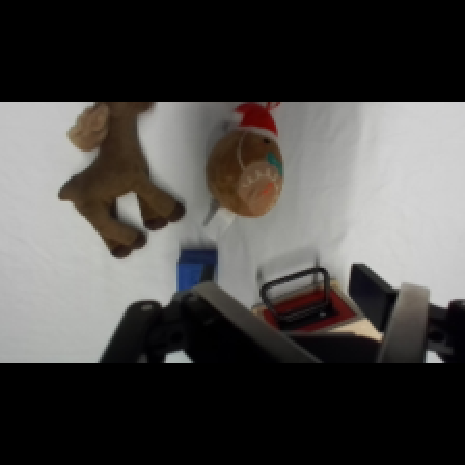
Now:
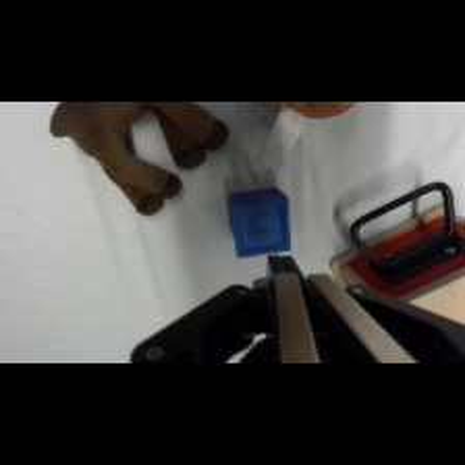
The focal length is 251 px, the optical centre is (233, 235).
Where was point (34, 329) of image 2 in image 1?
[9, 330]
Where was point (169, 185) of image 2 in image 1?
[137, 241]
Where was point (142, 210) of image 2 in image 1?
[114, 254]
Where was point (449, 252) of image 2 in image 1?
[321, 315]
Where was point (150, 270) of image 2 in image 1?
[113, 297]
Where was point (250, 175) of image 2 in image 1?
[198, 239]
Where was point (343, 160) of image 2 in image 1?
[266, 239]
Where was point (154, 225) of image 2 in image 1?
[122, 265]
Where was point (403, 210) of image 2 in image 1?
[304, 280]
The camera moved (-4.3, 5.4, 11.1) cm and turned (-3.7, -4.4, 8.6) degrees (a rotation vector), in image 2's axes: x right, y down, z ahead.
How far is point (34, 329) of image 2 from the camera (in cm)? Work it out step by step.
Match in image 1: (9, 330)
Lens distortion: small
With the camera's turn undone = (9, 330) rotated by (3.7, 4.4, -8.6) degrees = (60, 335)
Shift in x = 60 - 34 = 26 px
Pixels from centre = 60 - 233 = -173 px
Depth = (focal length * move right - pixels from centre * move ahead) / shift = (251 * (-4.3) - (-173) * 11.1) / 26 = (-1079.3 - (-1920.3)) / 26 = 841 / 26 = 32.3 cm
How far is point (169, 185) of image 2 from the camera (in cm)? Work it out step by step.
Match in image 1: (137, 241)
Lens distortion: small
With the camera's turn undone = (137, 241) rotated by (3.7, 4.4, -8.6) degrees = (159, 237)
Shift in y = 237 - 185 = 52 px
Pixels from centre = 237 - 235 = 2 px
Depth = (focal length * move down - pixels from centre * move ahead) / shift = (251 * 5.4 - 2 * 11.1) / 52 = (1355.4 - 22.2) / 52 = 1333.2 / 52 = 25.6 cm
